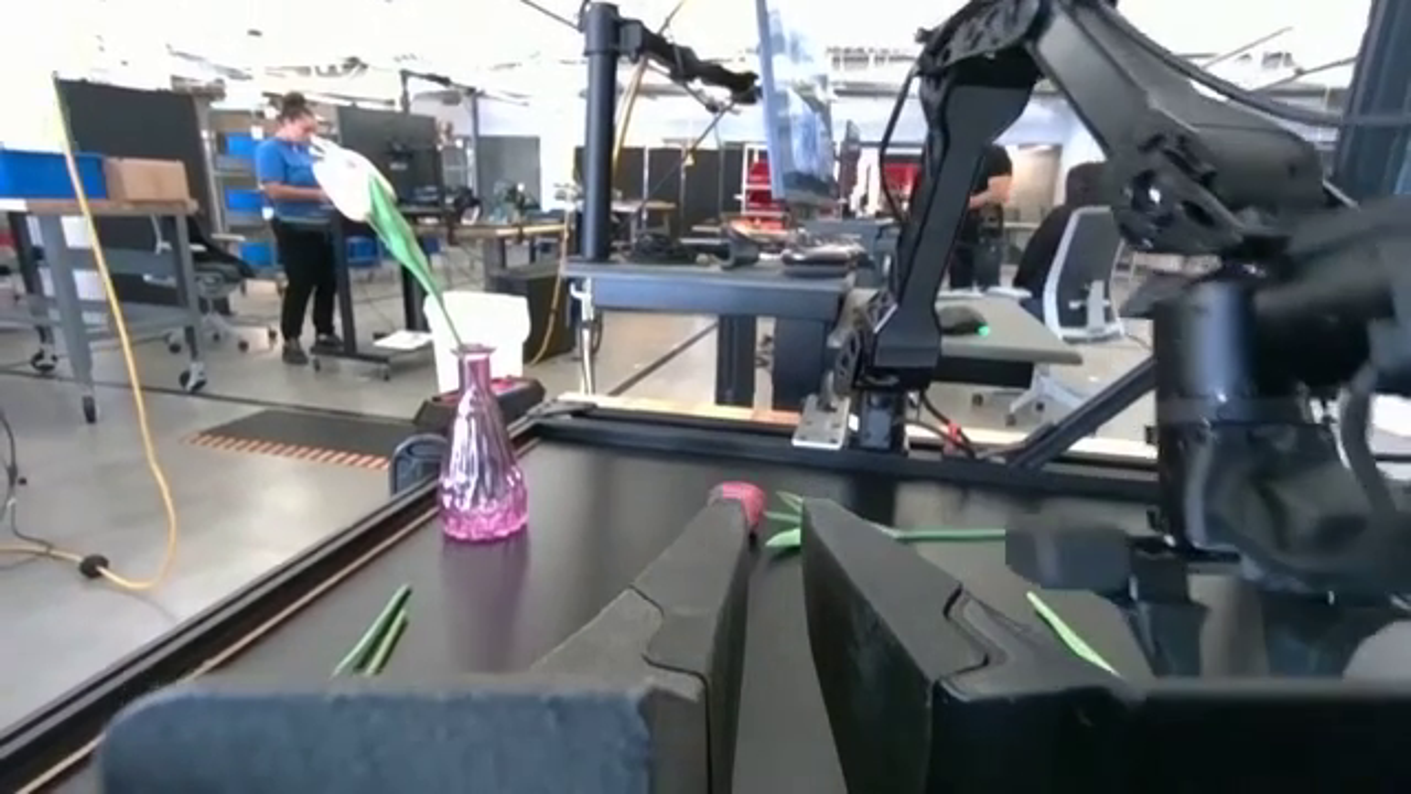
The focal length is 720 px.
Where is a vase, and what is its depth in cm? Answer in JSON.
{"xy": [481, 475], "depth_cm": 53.6}
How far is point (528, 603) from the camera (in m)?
0.464
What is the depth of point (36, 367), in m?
3.719
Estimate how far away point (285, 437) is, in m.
3.131
